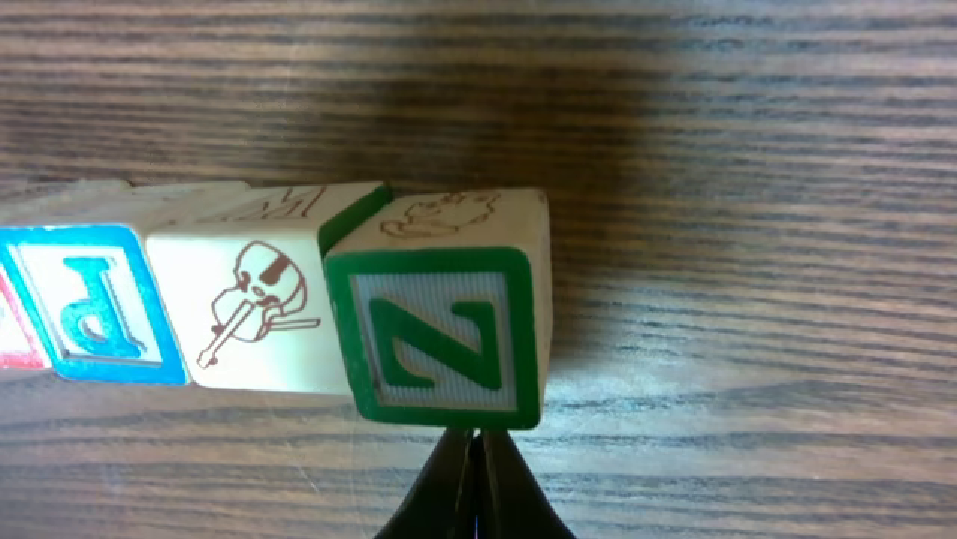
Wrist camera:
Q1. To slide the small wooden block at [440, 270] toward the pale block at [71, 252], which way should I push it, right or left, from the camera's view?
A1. Left

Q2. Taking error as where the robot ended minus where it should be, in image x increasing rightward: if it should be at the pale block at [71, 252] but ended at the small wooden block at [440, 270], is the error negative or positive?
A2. Positive

